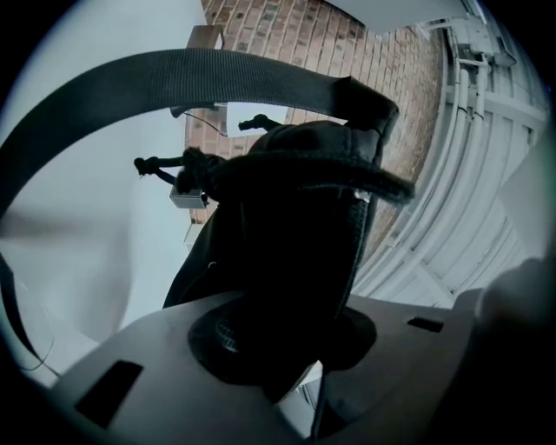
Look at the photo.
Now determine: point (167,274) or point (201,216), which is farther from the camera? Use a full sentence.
For point (167,274) versus point (201,216), the deeper object is point (201,216).

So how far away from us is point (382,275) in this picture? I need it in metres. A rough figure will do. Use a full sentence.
The camera is separated from point (382,275) by 1.23 m.

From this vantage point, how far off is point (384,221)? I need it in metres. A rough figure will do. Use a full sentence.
The range from the camera to point (384,221) is 1.05 m.

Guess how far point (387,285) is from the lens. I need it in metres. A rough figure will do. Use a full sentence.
From where the picture was taken, point (387,285) is about 1.16 m away.

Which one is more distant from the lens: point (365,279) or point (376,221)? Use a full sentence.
Seen from the camera, of point (365,279) and point (376,221) the further one is point (365,279).

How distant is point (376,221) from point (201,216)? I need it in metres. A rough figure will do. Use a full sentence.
Point (376,221) lies at a distance from point (201,216) of about 1.34 m.

